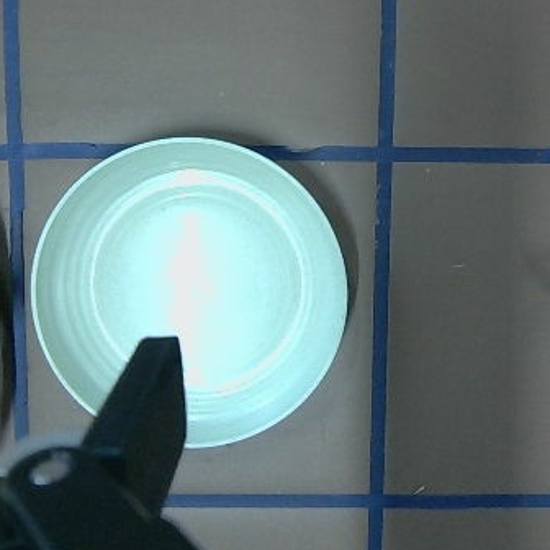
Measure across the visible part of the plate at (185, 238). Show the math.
Actual size ≈ 19.8 cm
Edges: (40, 235), (339, 340)
Size in pixels = √((339 − 40)² + (340 − 235)²) = 317 px
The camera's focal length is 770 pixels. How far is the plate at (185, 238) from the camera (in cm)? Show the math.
Depth = focal length × actual size ÷ size in pixels = 770 × 19.8 ÷ 317 = 48.1 cm
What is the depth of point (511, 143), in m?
0.50
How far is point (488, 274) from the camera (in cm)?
50.8
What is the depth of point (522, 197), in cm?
50.2
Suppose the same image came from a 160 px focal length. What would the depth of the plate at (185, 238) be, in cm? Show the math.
Depth = focal length × actual size ÷ size in pixels = 160 × 19.8 ÷ 317 = 10.0 cm
